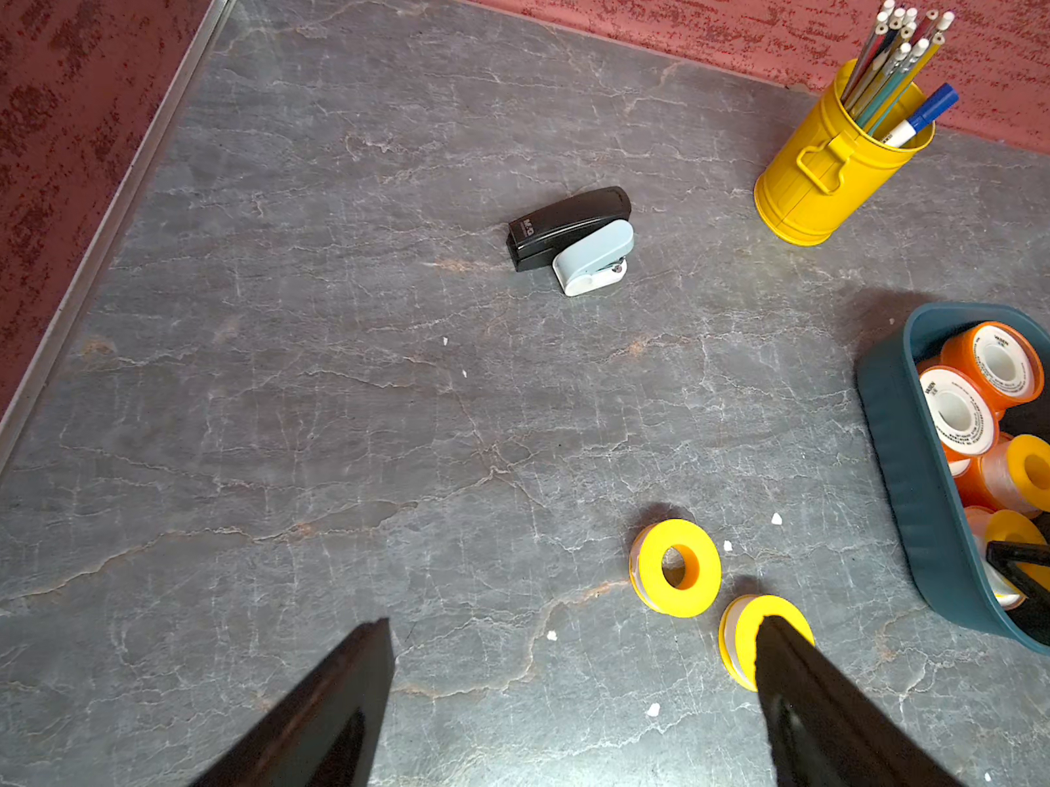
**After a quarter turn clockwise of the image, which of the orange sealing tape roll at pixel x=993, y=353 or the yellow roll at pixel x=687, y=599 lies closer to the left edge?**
the yellow roll

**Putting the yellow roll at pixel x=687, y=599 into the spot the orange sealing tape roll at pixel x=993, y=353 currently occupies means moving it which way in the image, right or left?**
right

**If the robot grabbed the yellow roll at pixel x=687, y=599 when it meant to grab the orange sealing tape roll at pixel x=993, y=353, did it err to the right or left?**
left

